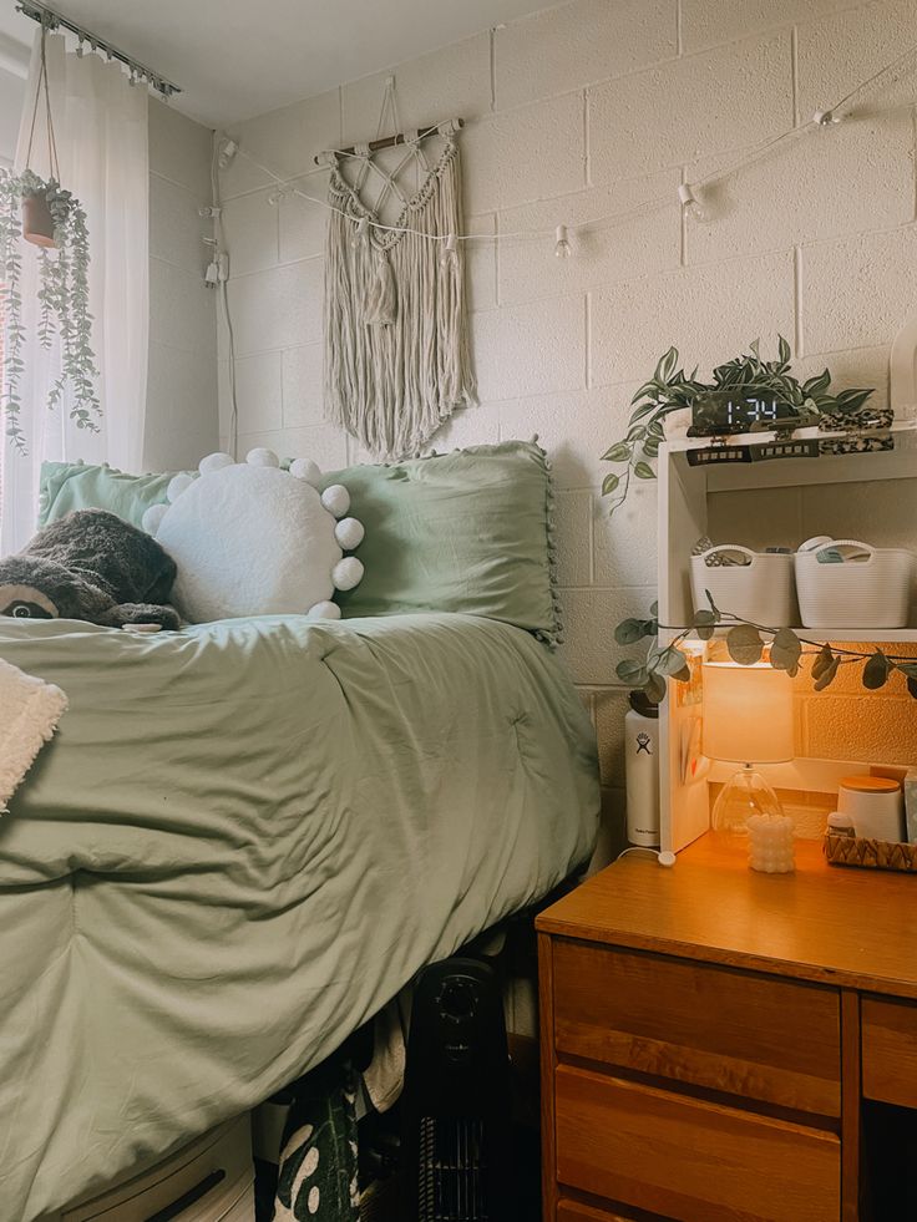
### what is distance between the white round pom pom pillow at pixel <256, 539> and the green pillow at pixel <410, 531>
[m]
0.26 m

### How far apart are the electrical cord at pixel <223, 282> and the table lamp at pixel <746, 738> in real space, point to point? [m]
1.51 m

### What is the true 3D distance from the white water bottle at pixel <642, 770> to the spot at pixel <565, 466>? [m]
0.59 m

